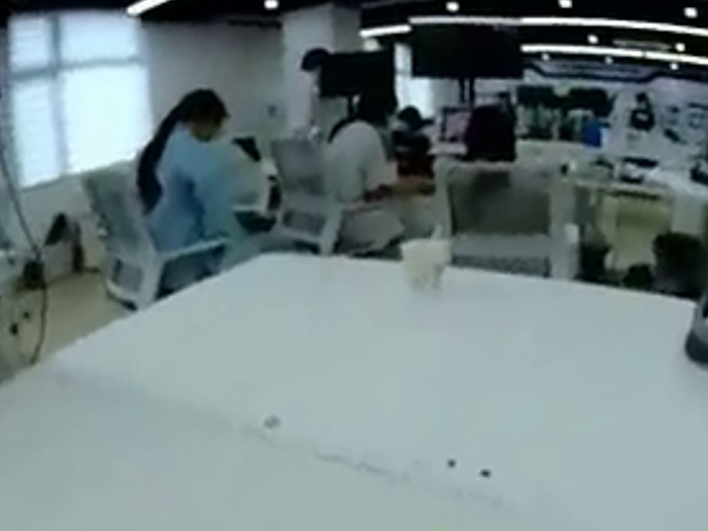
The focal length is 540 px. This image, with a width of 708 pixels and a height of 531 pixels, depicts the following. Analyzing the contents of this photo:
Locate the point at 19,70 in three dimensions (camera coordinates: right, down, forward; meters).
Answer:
(-3.065, -1.959, 4.137)

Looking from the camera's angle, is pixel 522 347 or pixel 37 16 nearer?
pixel 522 347

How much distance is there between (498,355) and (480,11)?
636.1 centimetres

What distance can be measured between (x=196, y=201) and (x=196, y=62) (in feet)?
14.92

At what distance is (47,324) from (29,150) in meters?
1.88

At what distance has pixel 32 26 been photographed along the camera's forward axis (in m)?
4.15

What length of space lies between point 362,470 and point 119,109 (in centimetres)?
553.7

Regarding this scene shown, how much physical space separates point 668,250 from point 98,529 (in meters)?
3.52

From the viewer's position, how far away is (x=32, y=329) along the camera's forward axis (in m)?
3.45

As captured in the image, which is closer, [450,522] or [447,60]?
[450,522]

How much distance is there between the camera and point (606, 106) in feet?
17.22

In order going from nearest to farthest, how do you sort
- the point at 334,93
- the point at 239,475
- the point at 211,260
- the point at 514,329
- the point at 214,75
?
the point at 239,475 → the point at 514,329 → the point at 211,260 → the point at 334,93 → the point at 214,75

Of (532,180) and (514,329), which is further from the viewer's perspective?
(532,180)

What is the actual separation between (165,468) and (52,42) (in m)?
5.32

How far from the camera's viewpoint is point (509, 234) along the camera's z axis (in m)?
1.92

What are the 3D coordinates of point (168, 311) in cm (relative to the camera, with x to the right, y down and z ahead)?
(-33.4, 7.3, 93.8)

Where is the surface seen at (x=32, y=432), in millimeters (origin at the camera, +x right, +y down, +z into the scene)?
(-401, 183, 564)

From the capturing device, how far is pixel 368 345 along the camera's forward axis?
0.72m

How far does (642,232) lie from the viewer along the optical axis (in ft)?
12.80

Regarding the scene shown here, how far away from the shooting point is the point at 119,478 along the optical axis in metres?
0.47

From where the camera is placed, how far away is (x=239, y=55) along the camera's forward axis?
620.2 cm

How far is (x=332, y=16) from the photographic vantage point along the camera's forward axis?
5.91 m

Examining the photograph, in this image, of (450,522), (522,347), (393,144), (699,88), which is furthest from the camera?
(699,88)
